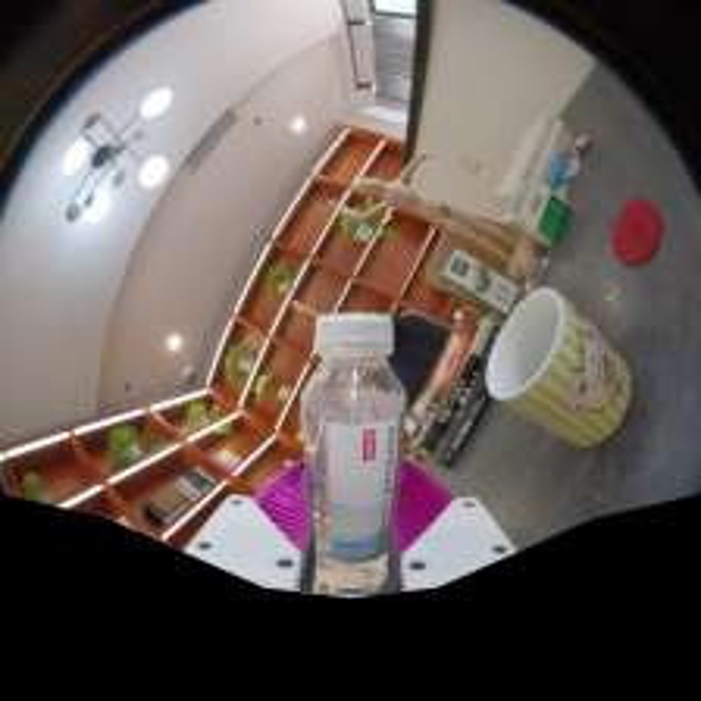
Locate a cluttered table with one point. Answer 'none' if you can't see it.

(x=580, y=283)

